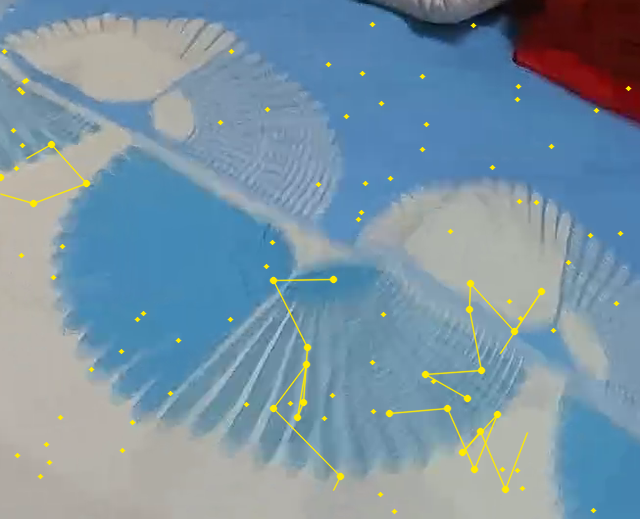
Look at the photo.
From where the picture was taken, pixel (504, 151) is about 563 millimetres away.
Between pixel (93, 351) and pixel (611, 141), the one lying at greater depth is pixel (611, 141).
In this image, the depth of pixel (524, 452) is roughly 348 millimetres.
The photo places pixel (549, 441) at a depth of 360 millimetres.
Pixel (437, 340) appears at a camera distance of 387 millimetres.
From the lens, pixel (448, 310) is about 407 millimetres away.
